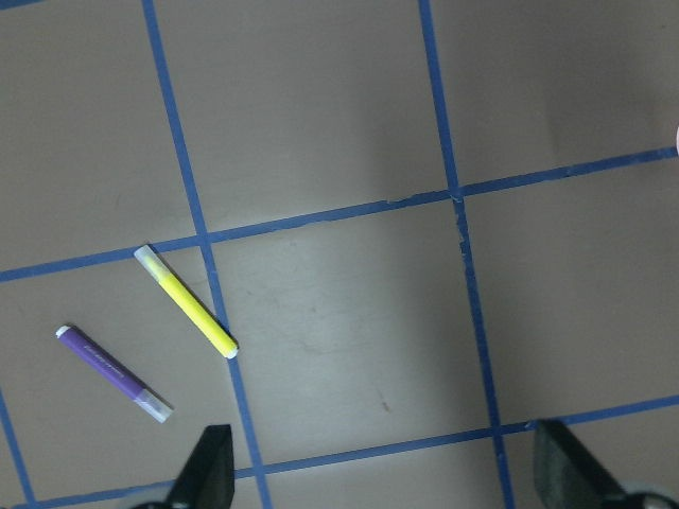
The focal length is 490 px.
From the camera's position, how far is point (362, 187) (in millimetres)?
454

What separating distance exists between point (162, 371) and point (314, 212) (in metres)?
0.216

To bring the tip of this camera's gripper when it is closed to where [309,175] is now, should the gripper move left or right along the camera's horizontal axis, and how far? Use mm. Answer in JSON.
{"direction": "left", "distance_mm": 43}

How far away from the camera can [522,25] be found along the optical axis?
0.431 m

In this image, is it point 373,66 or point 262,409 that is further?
point 262,409

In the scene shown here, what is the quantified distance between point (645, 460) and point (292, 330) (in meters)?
0.375

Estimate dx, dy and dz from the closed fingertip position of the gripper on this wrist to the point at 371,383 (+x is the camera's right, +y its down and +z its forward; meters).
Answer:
(0.016, 0.067, 0.321)

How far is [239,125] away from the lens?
0.447 m

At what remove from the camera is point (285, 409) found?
19.15 inches

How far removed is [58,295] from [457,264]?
38.3cm

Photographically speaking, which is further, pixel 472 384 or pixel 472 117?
pixel 472 384

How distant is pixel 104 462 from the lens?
0.498 m

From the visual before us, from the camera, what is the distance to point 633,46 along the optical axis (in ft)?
1.416

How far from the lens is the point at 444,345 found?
47.4cm

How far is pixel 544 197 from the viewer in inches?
17.80

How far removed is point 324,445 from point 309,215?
23.0cm

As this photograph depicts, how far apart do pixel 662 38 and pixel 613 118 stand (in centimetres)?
7.8

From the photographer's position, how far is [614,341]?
1.544ft

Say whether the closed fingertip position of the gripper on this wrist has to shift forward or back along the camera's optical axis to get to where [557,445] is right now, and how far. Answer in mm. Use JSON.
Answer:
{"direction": "back", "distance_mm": 31}

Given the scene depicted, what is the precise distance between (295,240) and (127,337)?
0.190 m

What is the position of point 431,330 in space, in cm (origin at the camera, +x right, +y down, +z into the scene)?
(8.5, 7.1, 47.2)

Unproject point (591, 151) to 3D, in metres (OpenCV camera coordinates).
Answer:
(0.226, -0.096, 0.445)

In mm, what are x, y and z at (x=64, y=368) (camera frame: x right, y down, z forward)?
(-274, 110, 484)

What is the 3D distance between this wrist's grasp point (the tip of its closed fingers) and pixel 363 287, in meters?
0.308

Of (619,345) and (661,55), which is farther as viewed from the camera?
(619,345)
